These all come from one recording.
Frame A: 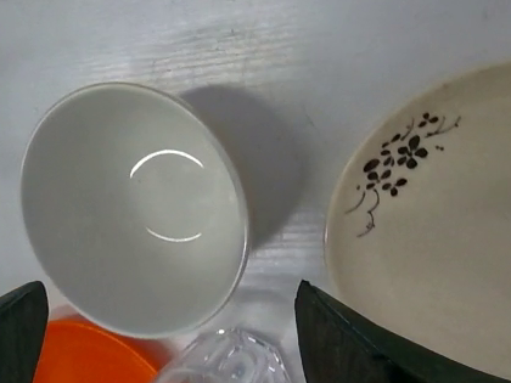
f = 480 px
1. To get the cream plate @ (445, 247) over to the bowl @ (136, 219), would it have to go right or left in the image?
left
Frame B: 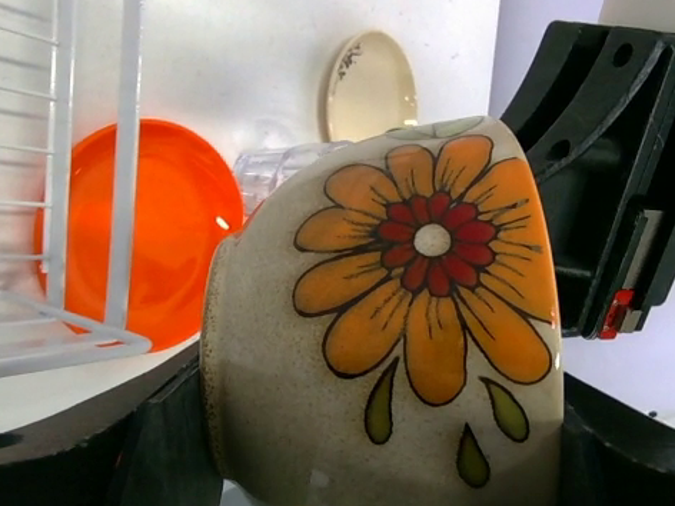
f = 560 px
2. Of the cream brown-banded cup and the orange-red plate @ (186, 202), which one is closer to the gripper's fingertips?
cream brown-banded cup
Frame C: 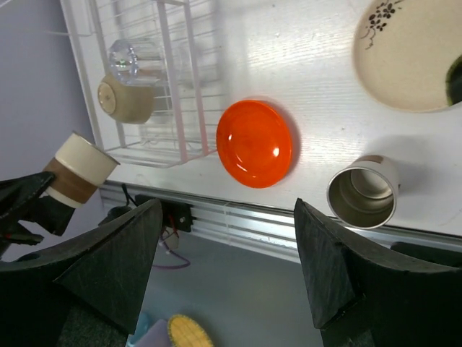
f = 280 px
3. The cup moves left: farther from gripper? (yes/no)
no
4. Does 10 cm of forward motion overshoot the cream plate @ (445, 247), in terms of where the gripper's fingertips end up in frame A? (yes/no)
yes
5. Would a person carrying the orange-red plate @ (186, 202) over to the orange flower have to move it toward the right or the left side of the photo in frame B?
right
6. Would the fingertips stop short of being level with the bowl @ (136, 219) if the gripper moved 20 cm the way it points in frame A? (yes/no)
no
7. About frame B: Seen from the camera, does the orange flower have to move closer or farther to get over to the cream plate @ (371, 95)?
farther
